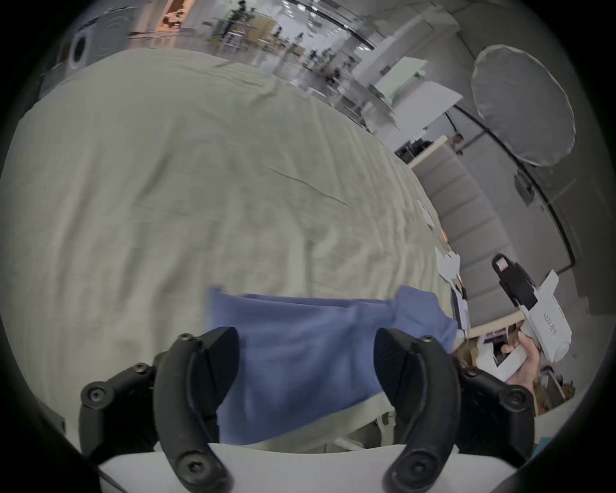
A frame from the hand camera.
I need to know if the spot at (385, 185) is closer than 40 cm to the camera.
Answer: No.
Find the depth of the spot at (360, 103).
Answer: Approximately 359.6 cm.
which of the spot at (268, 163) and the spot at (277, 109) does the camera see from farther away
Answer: The spot at (277, 109).
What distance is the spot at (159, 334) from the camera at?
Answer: Approximately 10.7 cm.
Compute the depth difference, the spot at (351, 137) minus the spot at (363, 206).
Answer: Approximately 23.1 cm.
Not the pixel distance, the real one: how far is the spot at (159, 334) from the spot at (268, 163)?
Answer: Approximately 27.3 cm.
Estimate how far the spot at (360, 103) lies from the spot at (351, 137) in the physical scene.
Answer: Approximately 454.7 cm.
